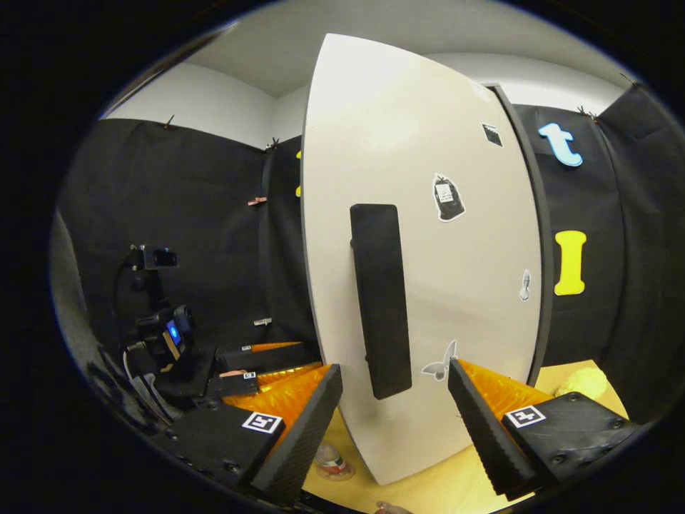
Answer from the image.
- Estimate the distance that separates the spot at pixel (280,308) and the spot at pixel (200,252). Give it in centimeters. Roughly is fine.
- 51 cm
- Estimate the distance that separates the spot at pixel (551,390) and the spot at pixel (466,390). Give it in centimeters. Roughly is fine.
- 79 cm
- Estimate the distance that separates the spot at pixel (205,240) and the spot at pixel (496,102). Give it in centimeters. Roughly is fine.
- 112 cm
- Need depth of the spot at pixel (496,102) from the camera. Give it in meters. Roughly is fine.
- 0.26 m
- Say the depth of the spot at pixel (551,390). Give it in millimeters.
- 378 mm
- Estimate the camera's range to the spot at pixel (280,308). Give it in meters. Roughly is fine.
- 1.11 m
